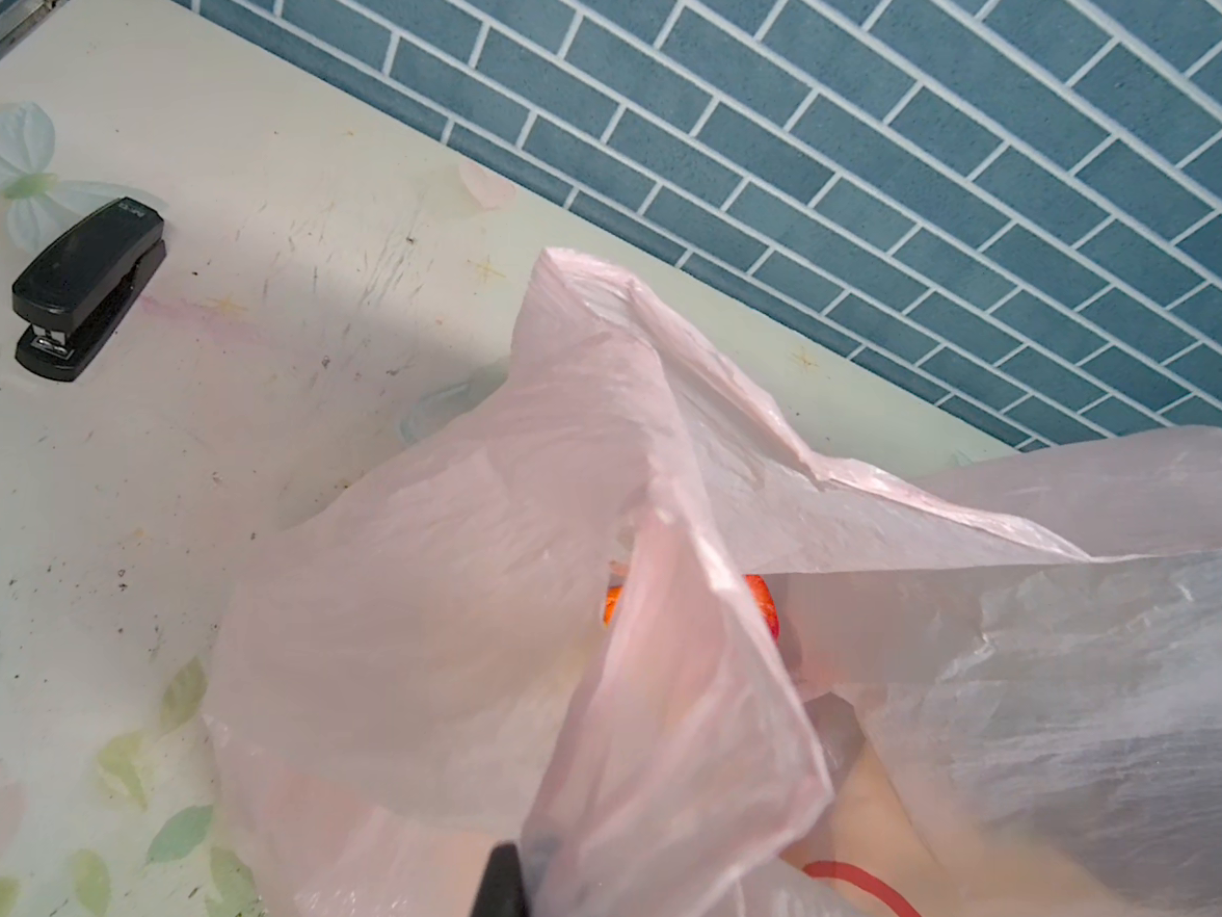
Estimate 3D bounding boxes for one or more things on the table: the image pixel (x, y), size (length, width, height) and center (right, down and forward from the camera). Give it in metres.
- black stapler: [74, 295]; [0.097, 0.032, 0.047]; [-0.274, -0.089, 0.344] m

